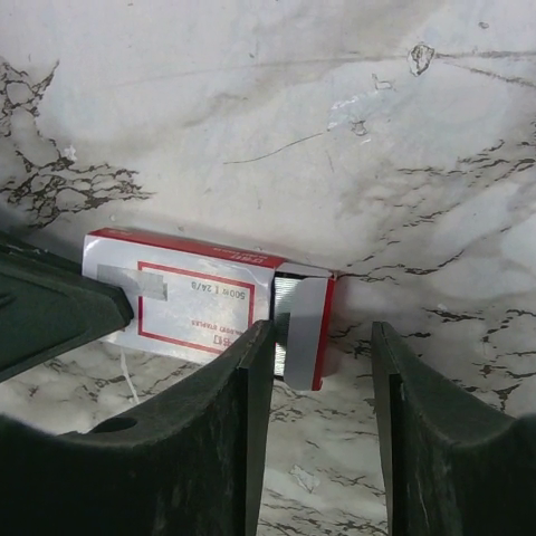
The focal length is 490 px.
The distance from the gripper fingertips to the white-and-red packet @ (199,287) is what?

2 inches

